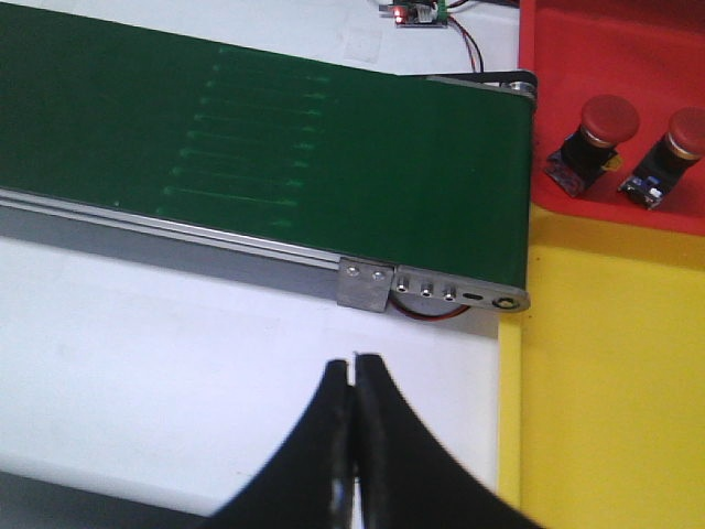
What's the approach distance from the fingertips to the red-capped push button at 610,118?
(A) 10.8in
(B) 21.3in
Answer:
A
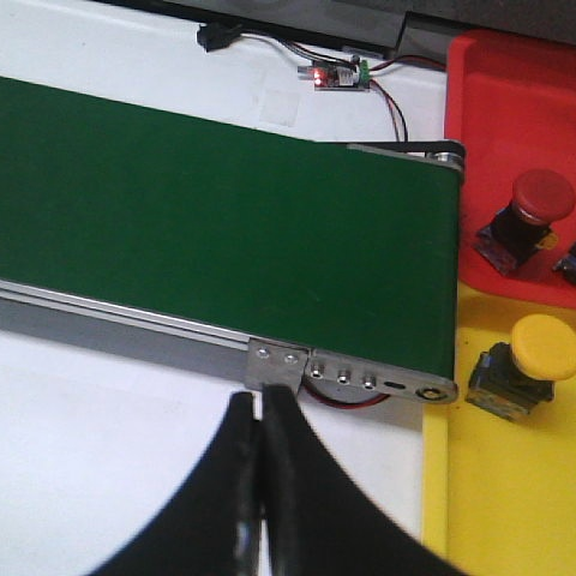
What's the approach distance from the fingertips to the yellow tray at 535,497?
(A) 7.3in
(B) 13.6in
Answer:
A
